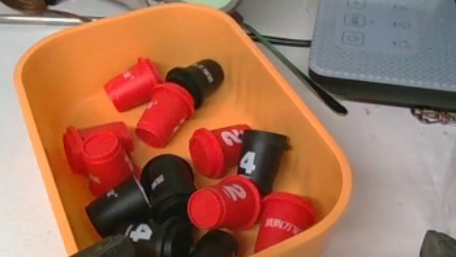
Input: With x increasing rightward, is the step dx from the orange storage basket at (61, 73) to the image centre positive?
A) yes
B) no
Output: A
Input: To move the orange storage basket at (61, 73) toward the frame edge it is already nearest, should the wrist yaw right or left?
A) left
B) right
Output: B
